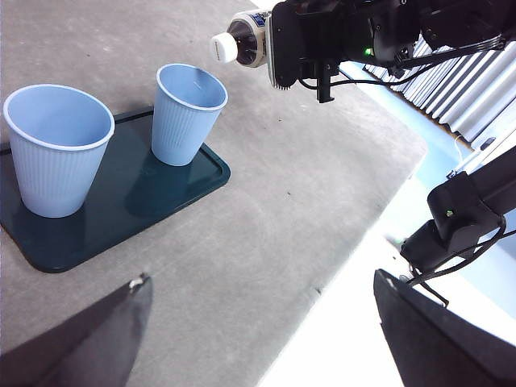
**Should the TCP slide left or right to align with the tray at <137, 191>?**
left

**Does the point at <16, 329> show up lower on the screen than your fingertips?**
yes

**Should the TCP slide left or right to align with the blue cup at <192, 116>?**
left

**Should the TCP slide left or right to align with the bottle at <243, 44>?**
left

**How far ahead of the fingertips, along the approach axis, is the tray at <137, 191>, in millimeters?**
295 millimeters

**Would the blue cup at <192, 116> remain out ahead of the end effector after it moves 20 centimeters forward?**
yes

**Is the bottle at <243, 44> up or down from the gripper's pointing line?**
up

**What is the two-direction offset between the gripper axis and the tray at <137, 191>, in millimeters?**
left 148 millimeters, down 75 millimeters

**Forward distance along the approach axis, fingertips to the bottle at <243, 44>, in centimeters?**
28.1 centimeters

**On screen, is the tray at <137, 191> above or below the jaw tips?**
above

